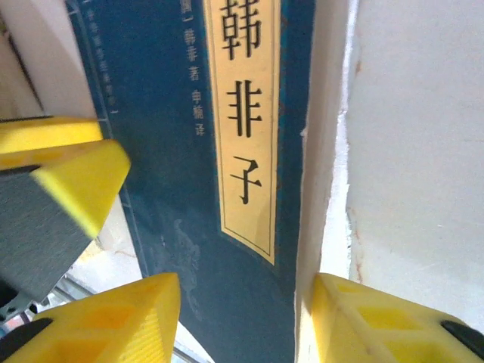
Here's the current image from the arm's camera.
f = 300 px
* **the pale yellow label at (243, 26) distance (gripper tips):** 7.9 centimetres
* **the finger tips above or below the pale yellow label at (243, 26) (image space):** below
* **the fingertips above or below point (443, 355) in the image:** above
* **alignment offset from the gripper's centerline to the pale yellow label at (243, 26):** left: 0.1 centimetres, then up: 7.4 centimetres
